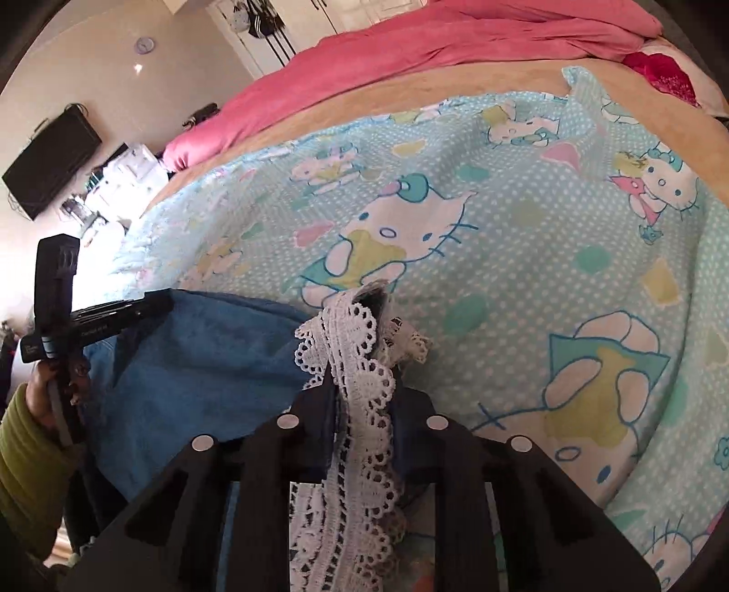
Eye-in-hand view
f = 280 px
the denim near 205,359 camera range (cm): 17
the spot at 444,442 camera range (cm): 7
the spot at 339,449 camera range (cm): 9
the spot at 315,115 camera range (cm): 47
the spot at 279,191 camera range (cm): 31
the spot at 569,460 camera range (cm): 7
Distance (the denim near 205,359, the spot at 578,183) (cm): 28
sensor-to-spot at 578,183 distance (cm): 13
